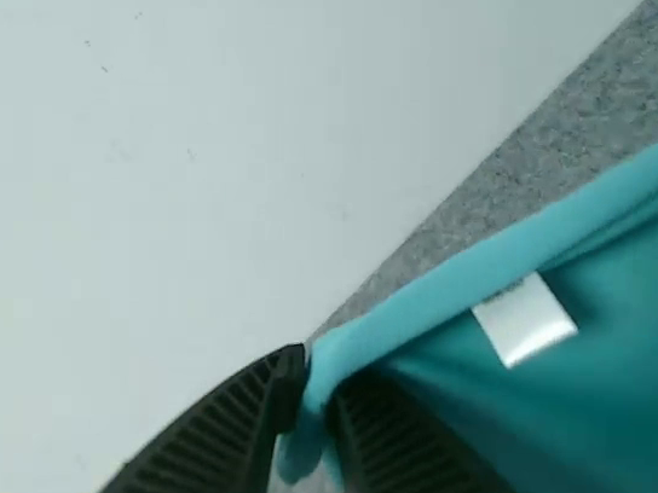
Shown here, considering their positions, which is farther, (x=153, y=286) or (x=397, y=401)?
(x=153, y=286)

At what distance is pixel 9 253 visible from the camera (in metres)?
0.278

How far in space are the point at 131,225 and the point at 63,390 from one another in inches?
4.42

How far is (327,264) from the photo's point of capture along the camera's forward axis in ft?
1.106

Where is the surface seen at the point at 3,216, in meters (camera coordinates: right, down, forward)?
(-0.158, -0.014, 0.270)

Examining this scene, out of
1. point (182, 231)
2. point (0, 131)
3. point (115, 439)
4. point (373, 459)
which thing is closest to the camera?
point (373, 459)

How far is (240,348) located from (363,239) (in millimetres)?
104

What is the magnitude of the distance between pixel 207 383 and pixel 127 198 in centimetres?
13.2

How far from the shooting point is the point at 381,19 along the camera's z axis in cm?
28.5

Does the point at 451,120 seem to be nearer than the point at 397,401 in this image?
No

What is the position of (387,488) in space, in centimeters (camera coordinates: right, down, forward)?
(0.9, 3.7, 8.3)

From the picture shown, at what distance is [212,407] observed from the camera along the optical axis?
0.342 ft

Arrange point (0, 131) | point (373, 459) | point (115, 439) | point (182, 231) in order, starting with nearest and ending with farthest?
point (373, 459) → point (0, 131) → point (182, 231) → point (115, 439)

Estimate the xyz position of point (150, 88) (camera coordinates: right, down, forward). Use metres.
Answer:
(-0.085, -0.075, 0.266)

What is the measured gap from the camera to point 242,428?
0.098 metres

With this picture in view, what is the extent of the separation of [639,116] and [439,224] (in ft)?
0.379

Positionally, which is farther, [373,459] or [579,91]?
[579,91]

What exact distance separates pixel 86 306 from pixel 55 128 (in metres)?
0.097

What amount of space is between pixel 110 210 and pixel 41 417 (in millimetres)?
138

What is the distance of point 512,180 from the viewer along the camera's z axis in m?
0.304

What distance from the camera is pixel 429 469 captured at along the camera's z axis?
0.086m

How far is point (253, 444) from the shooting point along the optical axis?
9.4 centimetres

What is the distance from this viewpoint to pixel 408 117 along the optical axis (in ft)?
1.025
